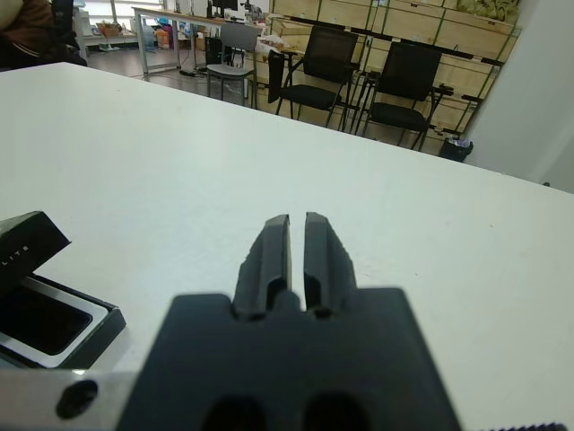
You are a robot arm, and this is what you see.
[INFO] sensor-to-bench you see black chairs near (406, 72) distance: 239.0 centimeters
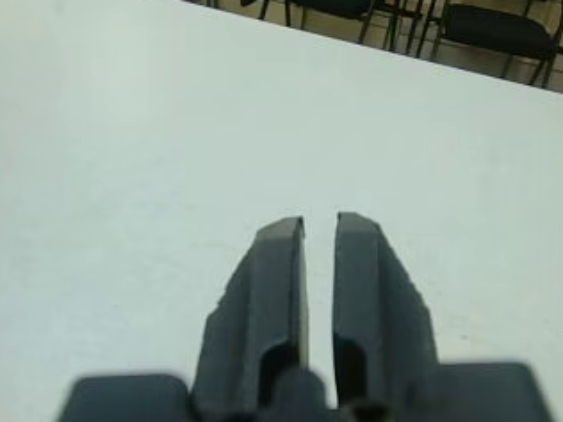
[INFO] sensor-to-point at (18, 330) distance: 21.3 centimeters
